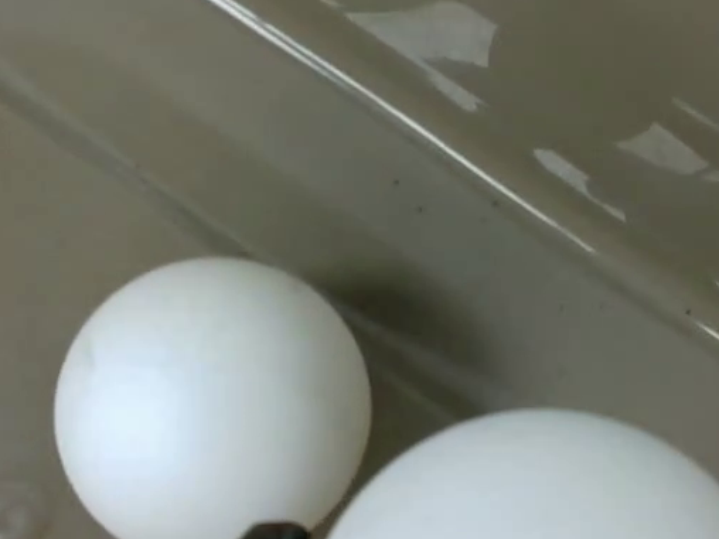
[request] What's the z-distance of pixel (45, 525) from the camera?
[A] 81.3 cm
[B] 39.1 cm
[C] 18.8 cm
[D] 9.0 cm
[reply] [C]
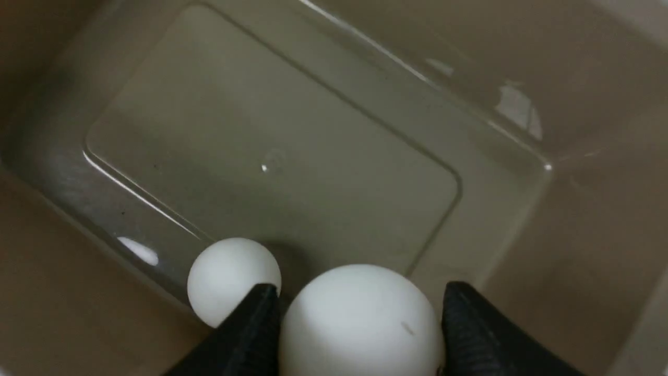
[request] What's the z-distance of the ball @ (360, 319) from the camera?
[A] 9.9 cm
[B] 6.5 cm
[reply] [A]
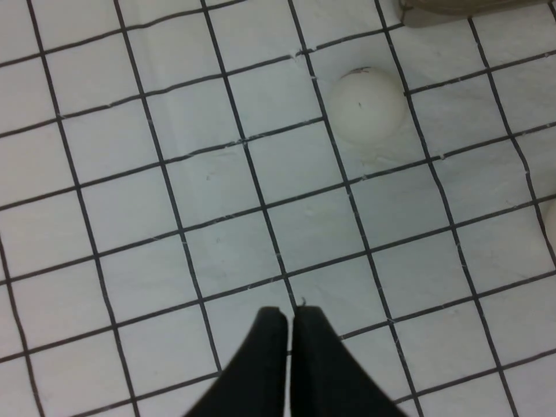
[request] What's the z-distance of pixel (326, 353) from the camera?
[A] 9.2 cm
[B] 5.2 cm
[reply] [A]
